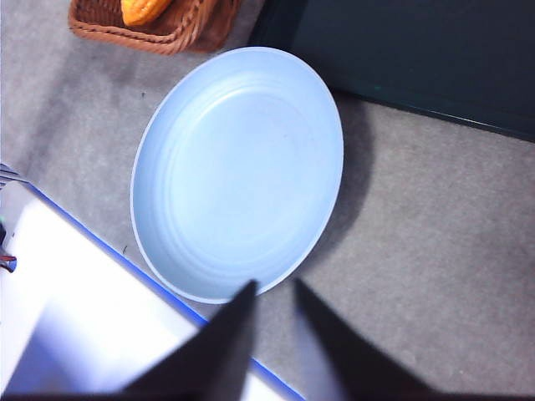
(1) how far away is the brown wicker basket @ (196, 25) from the camera in this shot
Solution: roughly 280 millimeters
(2) Checking alignment with the brown wicker basket: does the arm go left or right?
Solution: left
(3) Horizontal alignment with the light-blue plate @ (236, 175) requires moving which way, left or right?
Solution: left
(4) What's the approach-axis offset to the light-blue plate from the fingertips?
Solution: roughly 188 millimeters
(5) In the picture from the camera on the wrist, what's the up/down difference between the brown wicker basket and the gripper's direction line?
Solution: up by 91 millimeters
